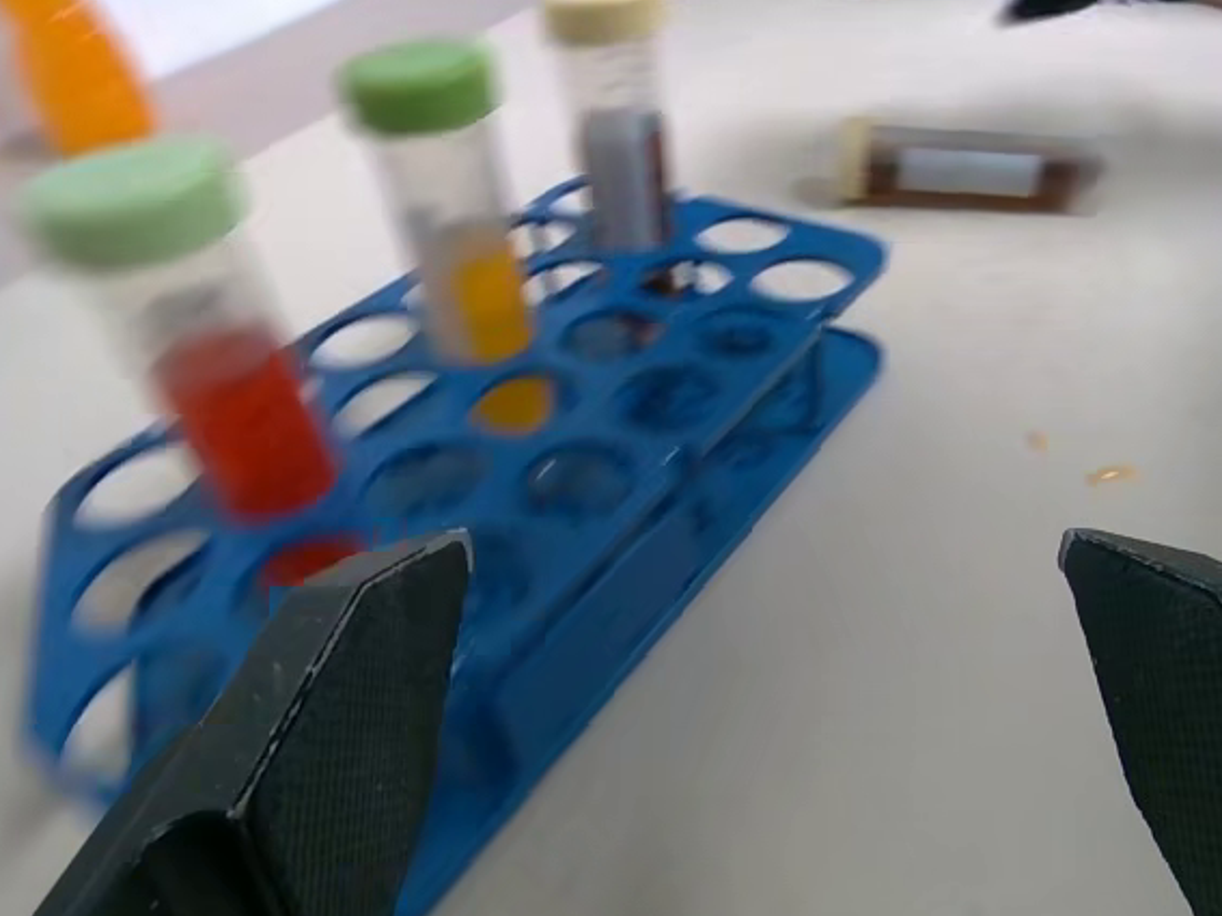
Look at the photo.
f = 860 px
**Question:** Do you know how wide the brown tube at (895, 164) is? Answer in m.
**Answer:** 0.034 m

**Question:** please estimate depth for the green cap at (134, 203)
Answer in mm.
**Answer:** 147 mm

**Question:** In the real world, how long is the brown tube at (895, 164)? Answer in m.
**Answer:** 0.109 m

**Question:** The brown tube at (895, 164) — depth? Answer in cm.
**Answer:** 37.2 cm

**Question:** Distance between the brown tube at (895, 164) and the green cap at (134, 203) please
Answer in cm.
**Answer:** 30.7 cm

